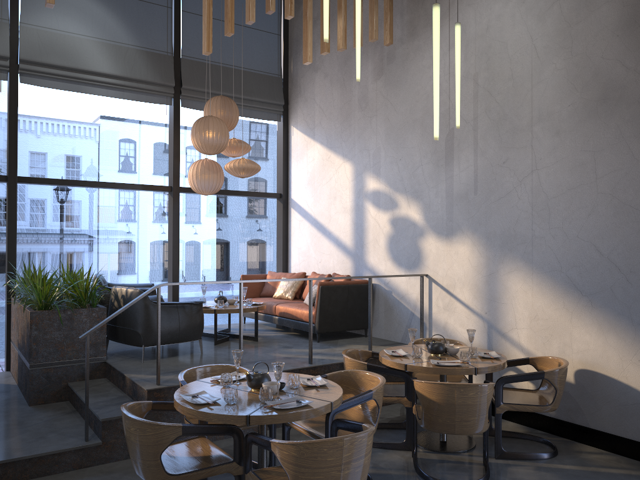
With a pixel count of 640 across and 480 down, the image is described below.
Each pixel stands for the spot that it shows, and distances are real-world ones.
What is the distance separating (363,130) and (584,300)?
145 inches

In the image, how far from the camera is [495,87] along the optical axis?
563 centimetres

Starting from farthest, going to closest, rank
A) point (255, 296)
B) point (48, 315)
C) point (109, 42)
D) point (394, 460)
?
point (255, 296), point (109, 42), point (48, 315), point (394, 460)

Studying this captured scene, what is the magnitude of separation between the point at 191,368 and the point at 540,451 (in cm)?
296

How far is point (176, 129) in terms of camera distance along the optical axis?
7977mm

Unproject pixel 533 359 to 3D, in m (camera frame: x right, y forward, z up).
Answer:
(1.90, 4.94, -1.06)

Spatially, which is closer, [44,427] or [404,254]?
[44,427]

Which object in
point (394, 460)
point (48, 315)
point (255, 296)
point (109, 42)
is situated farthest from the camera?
point (255, 296)

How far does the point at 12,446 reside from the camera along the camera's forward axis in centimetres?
421

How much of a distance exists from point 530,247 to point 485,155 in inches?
42.4

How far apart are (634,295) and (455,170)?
225 cm

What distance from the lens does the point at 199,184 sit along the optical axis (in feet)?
23.2

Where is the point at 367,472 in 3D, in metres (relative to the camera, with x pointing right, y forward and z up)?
(0.25, 2.91, -1.22)

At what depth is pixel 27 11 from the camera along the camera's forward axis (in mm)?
6941

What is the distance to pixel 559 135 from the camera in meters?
5.04

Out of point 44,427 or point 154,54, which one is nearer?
point 44,427

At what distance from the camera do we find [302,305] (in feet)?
23.9

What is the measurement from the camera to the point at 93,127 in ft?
77.2

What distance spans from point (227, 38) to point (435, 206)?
4412mm

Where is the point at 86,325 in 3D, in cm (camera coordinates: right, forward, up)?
(-234, 556, -86)

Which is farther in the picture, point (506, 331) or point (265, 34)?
point (265, 34)

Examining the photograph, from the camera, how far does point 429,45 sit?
6.40 metres

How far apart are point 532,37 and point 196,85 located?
477 cm
